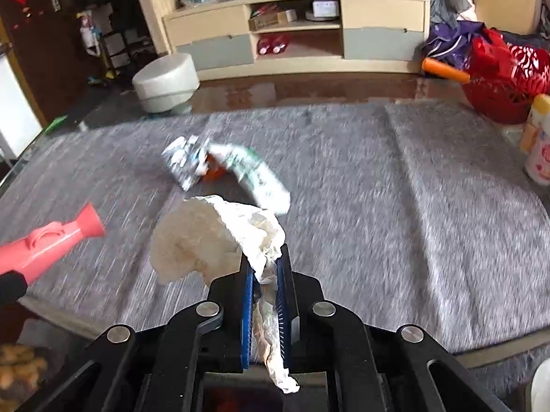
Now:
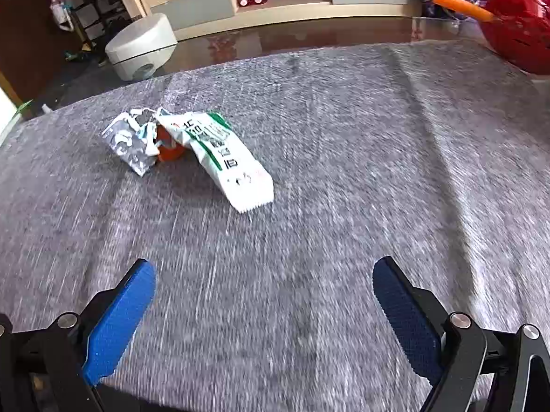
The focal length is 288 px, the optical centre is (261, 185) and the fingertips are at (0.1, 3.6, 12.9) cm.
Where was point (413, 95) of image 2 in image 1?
[396, 144]
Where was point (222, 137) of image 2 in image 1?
[255, 165]
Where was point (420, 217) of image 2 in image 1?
[391, 227]
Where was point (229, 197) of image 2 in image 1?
[259, 205]
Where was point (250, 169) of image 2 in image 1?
[274, 188]
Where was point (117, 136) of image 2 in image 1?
[173, 157]
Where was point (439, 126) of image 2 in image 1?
[413, 167]
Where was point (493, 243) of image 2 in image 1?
[447, 248]
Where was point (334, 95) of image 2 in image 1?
[336, 143]
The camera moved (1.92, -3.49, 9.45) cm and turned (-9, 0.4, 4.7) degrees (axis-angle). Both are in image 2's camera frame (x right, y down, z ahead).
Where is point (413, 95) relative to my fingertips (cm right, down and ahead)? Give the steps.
Same point in image 1: (396, 144)
Lens distortion: too large to triangulate
Depth by eye ≈ 26.7 cm
Right of the camera ≈ 16.4 cm
Down from the camera ≈ -9.7 cm
From the fingertips = (right, down, depth) - fingertips = (16.4, -9.7, 26.7) - (0.1, 3.6, 12.9) = (16.3, -13.3, 13.8) cm
Between the fingers? no
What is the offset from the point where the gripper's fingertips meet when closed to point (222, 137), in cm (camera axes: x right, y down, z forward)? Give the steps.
Same point in image 1: (255, 165)
Lens distortion: too large to triangulate
Depth by eye ≈ 24.0 cm
Right of the camera = (x - centre x) * depth / focal length = (222 - 261) * 24.0 / 288 = -3.2 cm
Down from the camera = (y - centre y) * depth / focal length = (137 - 185) * 24.0 / 288 = -4.0 cm
From the fingertips = (right, down, depth) - fingertips = (-3.2, -4.0, 24.0) - (0.1, 3.6, 12.9) = (-3.3, -7.6, 11.1) cm
Between the fingers? no
